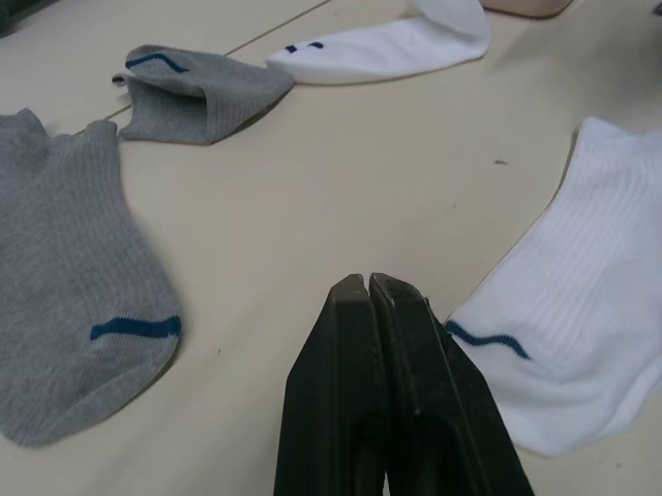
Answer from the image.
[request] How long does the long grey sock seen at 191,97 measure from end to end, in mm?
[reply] 95
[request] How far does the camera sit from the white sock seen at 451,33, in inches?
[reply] 12.6
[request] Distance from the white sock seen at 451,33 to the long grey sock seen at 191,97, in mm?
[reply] 206
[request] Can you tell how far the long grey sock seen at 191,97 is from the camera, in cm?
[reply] 26.8
